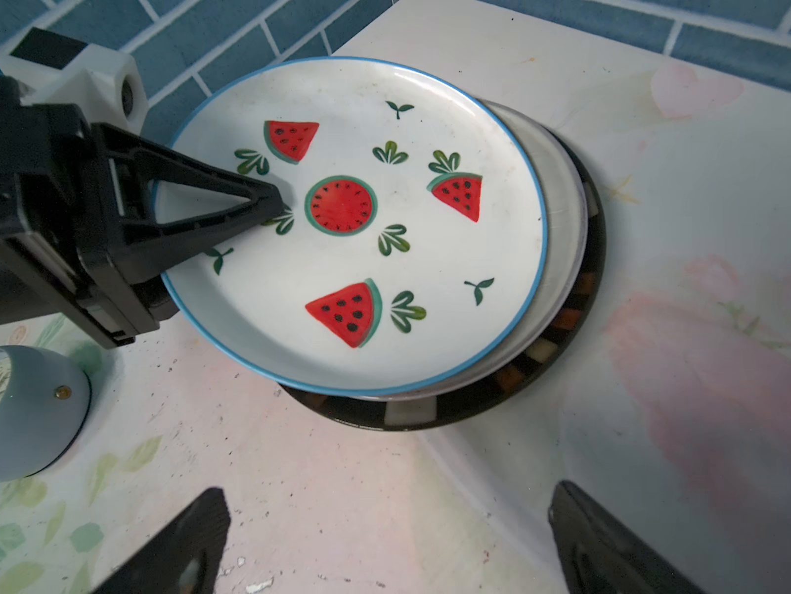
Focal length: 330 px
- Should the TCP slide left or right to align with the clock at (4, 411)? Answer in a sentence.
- To reach the clock at (4, 411), the hand has to go left.
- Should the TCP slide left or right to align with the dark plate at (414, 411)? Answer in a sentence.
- To reach the dark plate at (414, 411), the hand has to go right.
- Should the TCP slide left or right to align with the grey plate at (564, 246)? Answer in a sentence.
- To reach the grey plate at (564, 246), the hand has to go right.
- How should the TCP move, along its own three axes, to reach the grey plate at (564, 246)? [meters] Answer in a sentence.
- The TCP reaches the grey plate at (564, 246) after a tool-frame translation of 0.094 m right, 0.039 m up and 0.103 m forward.
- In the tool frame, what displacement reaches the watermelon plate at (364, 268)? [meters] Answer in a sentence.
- The hand-frame displacement from the fingertips to the watermelon plate at (364, 268) is 0.008 m left, 0.024 m up and 0.113 m forward.
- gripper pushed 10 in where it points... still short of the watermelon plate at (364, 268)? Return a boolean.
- false
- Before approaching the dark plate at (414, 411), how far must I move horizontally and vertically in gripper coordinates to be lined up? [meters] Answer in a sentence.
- The sideways and vertical offset from the gripper's axis to the dark plate at (414, 411) is 0.017 m right and 0.029 m down.
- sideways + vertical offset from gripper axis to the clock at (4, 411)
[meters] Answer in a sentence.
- To line the gripper up with the clock at (4, 411) in its own frame, it should move 0.242 m left and 0.062 m down.
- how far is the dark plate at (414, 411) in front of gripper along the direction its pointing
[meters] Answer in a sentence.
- Counting only the direction the gripper points, the dark plate at (414, 411) is ahead of the jaw tips by 0.066 m.
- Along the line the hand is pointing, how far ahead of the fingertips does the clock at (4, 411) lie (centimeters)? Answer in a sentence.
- The forward offset of the clock at (4, 411) from the gripper's fingertips along the tool axis is 10.5 cm.
